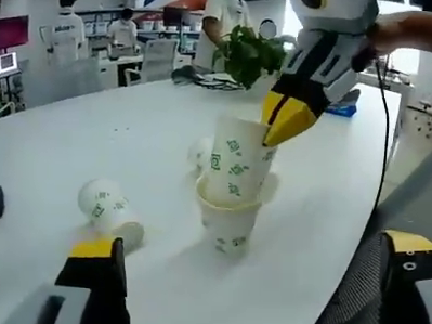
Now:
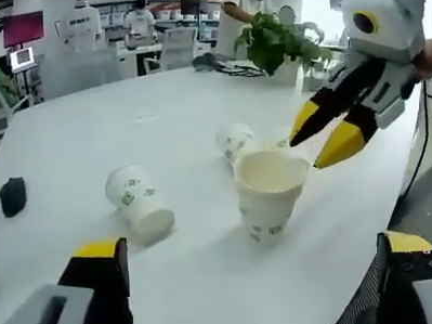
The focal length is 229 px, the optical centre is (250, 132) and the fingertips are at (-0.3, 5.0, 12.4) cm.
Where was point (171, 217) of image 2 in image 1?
[140, 230]
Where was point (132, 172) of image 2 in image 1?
[103, 185]
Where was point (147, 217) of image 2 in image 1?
[117, 229]
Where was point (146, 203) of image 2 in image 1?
[115, 215]
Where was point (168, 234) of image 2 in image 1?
[138, 246]
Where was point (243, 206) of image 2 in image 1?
[205, 219]
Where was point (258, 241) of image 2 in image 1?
[224, 253]
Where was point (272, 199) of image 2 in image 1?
[234, 212]
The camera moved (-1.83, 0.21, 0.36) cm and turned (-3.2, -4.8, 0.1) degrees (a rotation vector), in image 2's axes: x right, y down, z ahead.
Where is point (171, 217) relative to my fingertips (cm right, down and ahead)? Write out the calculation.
Match in image 1: (140, 230)
Lens distortion: too large to triangulate
Depth ≈ 24.9 cm
Right of the camera ≈ -9.4 cm
Down from the camera ≈ 10.2 cm
Offset = (right, down, depth) - fingertips = (-9.4, 10.2, 24.9) - (-0.3, 5.0, 12.4) = (-9.1, 5.2, 12.5) cm
Is that point where the fingertips would close? no
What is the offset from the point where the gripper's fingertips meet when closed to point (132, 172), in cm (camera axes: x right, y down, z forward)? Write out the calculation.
Match in image 1: (103, 185)
Lens distortion: too large to triangulate
Depth ≈ 25.9 cm
Right of the camera ≈ -14.9 cm
Down from the camera ≈ 5.1 cm
Offset = (right, down, depth) - fingertips = (-14.9, 5.1, 25.9) - (-0.3, 5.0, 12.4) = (-14.6, 0.1, 13.5) cm
Is that point where the fingertips would close? no
